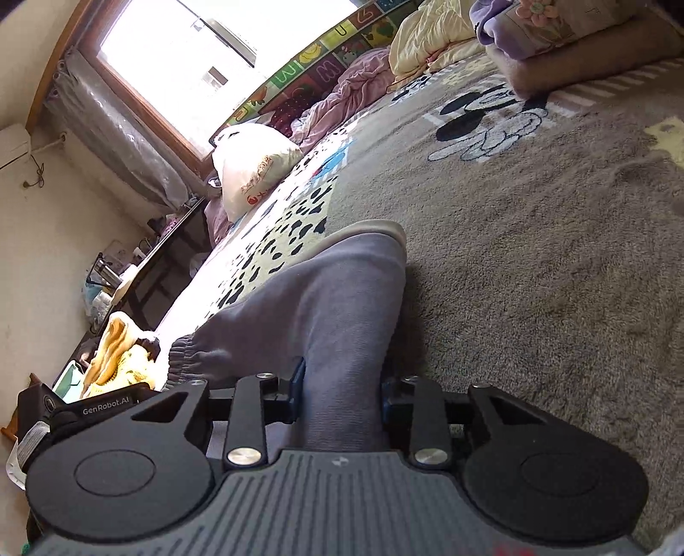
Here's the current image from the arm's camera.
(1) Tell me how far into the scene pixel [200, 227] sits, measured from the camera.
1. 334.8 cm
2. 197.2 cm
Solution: 2. 197.2 cm
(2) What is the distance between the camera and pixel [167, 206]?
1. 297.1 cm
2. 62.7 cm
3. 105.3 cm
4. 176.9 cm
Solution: 4. 176.9 cm
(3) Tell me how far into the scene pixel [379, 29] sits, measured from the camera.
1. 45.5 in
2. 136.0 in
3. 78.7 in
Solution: 1. 45.5 in
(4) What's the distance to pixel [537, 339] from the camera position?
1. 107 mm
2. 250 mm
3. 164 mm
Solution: 1. 107 mm
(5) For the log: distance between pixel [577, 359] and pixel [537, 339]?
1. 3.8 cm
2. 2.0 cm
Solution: 2. 2.0 cm
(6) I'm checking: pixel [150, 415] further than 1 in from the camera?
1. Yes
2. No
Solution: 1. Yes
